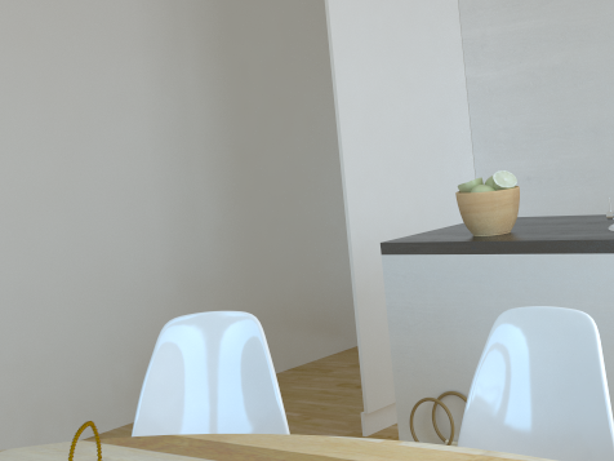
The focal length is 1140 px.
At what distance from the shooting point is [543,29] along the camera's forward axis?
5.23m

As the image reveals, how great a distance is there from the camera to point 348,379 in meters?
6.17

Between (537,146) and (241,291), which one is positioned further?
(241,291)

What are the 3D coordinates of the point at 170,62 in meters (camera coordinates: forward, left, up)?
(5.99, 0.70, 0.87)

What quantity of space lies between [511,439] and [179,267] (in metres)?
3.66

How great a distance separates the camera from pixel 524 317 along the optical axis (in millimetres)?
2554

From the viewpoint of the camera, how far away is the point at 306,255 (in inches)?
264

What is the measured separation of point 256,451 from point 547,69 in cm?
337

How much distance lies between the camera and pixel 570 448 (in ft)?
8.02

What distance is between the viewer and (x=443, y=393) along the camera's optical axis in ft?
11.9

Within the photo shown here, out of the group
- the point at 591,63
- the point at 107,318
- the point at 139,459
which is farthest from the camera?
the point at 107,318

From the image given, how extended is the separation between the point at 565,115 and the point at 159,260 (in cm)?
217

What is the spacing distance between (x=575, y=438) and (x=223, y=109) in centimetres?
410

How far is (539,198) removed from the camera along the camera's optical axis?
5378 millimetres

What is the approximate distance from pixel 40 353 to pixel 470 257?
2633mm

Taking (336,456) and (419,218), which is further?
(419,218)

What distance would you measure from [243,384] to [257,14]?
12.5 feet

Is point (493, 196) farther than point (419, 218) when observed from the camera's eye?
No

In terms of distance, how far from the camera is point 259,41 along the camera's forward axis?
645 cm

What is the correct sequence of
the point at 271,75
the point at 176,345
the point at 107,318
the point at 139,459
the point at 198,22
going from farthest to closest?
the point at 271,75 > the point at 198,22 > the point at 107,318 > the point at 176,345 > the point at 139,459

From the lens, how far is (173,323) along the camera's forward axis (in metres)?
3.04

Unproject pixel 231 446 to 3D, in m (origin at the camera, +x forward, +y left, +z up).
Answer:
(2.39, 0.15, -0.43)

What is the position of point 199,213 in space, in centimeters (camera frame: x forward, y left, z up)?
(613, 56, 9)
